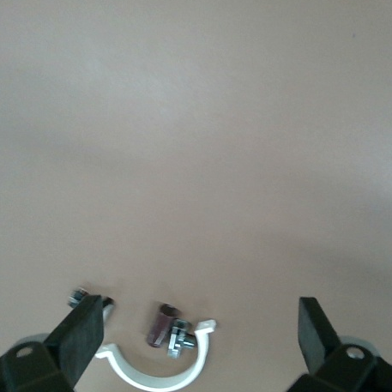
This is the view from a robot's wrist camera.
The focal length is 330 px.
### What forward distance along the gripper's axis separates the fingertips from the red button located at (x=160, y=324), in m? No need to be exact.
About 0.33 meters

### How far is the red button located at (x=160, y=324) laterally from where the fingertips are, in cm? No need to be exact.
Left: 8 centimeters

